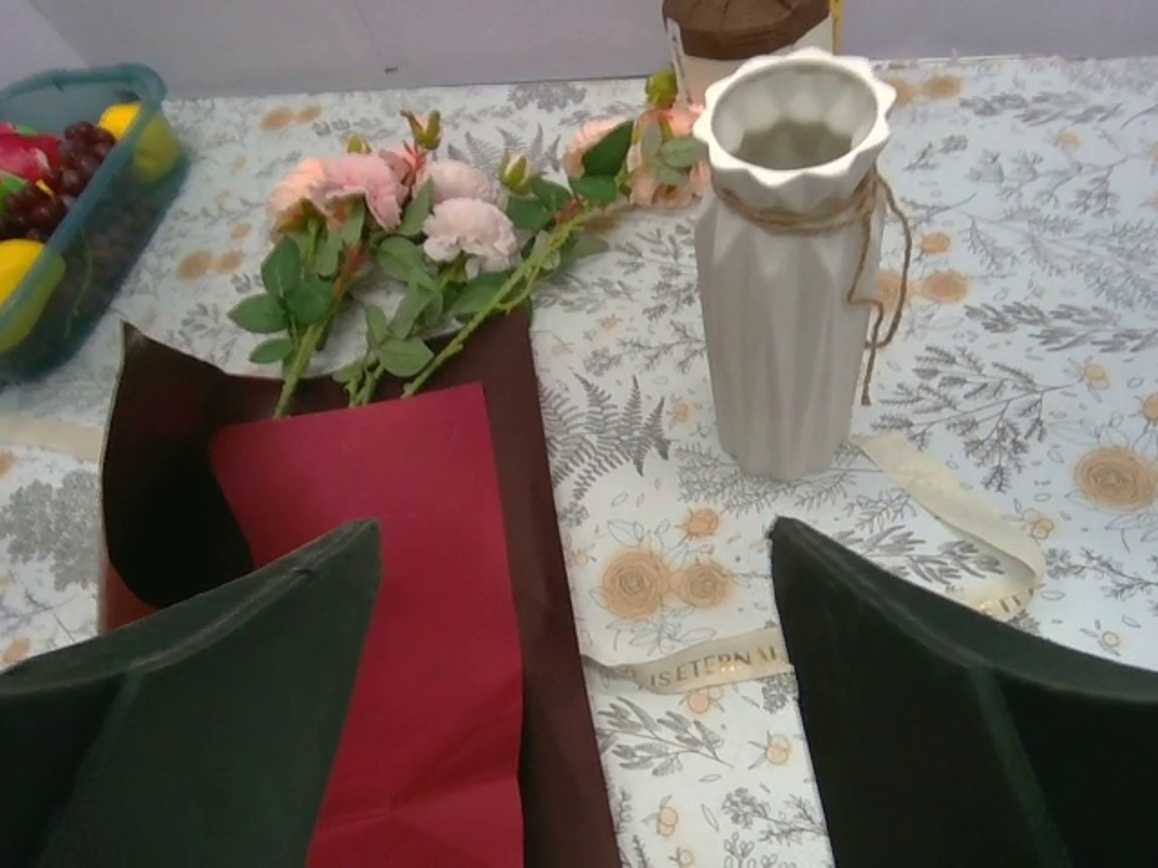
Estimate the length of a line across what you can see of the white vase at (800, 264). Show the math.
Real size ~ 7.4 cm
Opposite edges: (697, 255), (877, 271)
Size in pixels = sqrt((877 - 697)**2 + (271 - 255)**2) = 181 px
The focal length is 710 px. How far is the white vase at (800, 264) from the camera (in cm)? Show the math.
Depth = focal length * real size / size in pixels = 710 * 7.4 / 181 = 29.0 cm
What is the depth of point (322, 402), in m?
0.552
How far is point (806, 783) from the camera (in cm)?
36.4
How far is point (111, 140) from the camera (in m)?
0.679
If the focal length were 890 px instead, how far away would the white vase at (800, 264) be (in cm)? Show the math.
Depth = focal length * real size / size in pixels = 890 * 7.4 / 181 = 36.4 cm
